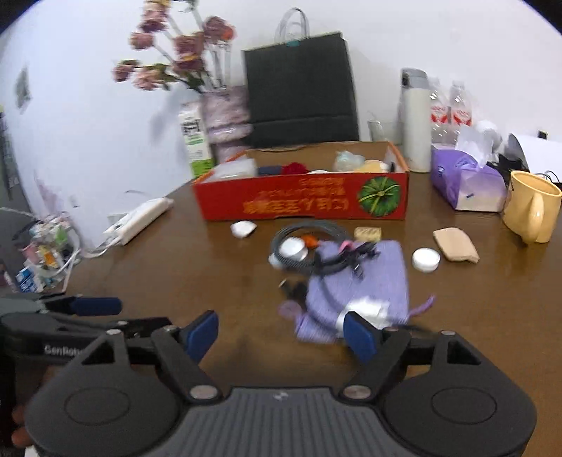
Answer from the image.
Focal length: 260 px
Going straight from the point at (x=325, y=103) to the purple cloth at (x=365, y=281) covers forty-four centimetres.
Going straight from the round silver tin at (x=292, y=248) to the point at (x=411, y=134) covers forty centimetres.
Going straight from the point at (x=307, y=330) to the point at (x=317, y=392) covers fifteen centimetres.
